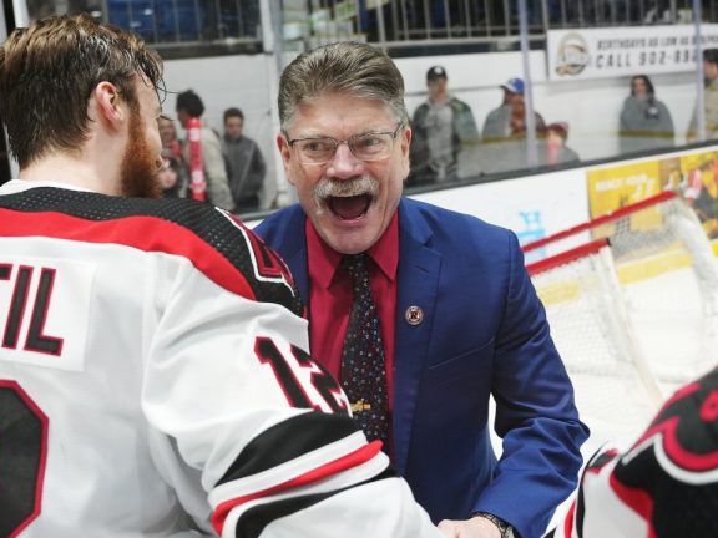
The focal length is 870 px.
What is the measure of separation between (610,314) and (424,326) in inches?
58.2

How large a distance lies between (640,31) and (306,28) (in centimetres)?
312

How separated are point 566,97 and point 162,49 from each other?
3229 millimetres

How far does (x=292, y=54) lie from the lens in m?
4.48

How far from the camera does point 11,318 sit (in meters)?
0.79

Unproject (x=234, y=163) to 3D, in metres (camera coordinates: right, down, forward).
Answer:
(-0.64, -0.55, 4.48)

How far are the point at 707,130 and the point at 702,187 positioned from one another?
3.43ft

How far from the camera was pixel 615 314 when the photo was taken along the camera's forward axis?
8.53 feet

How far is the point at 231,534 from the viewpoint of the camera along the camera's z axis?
72 centimetres

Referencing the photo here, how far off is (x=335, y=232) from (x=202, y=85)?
11.0 ft

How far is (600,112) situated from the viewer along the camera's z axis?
655 cm

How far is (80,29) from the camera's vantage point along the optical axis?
3.16 feet

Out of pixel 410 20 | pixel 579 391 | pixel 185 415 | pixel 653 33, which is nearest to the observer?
pixel 185 415

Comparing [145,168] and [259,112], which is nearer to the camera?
[145,168]

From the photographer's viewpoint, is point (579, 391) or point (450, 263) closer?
point (450, 263)

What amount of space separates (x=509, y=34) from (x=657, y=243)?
3.17 m

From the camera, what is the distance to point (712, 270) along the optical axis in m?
3.16

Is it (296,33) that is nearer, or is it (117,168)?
(117,168)

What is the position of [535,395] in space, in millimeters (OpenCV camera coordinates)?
(261, 187, 1297)

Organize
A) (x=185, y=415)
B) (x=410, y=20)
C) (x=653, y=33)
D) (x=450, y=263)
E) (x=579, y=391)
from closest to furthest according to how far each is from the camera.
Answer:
(x=185, y=415)
(x=450, y=263)
(x=579, y=391)
(x=410, y=20)
(x=653, y=33)

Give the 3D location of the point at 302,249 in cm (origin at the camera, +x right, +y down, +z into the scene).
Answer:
(-9, -3, 136)

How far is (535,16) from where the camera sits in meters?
6.10

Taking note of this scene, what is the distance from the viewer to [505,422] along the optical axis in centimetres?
132
